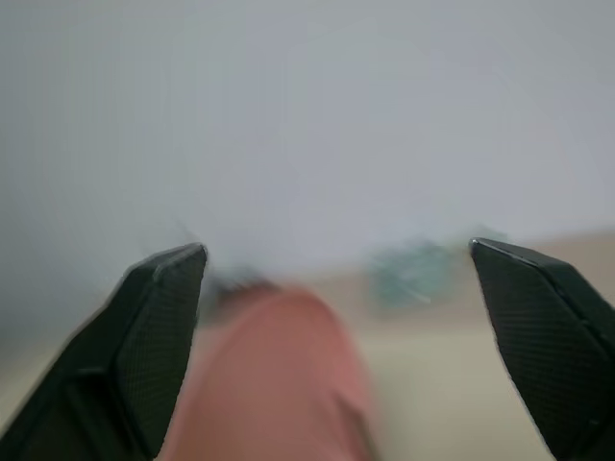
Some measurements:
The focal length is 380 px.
Is the spot at (504, 347) nearer the camera than the spot at (559, 334), or is it the reverse? The spot at (559, 334)
how far is it the spot at (110, 207) to the spot at (578, 279) 91.6cm
Along the viewing direction, how far away is the spot at (110, 207)? 84.3cm
